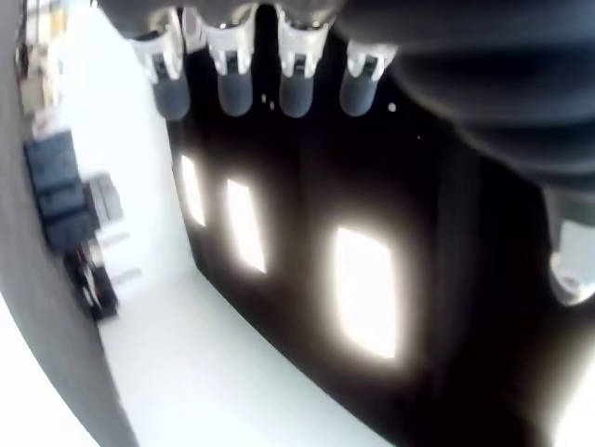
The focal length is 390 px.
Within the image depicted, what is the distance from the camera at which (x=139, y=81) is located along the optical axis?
5986mm
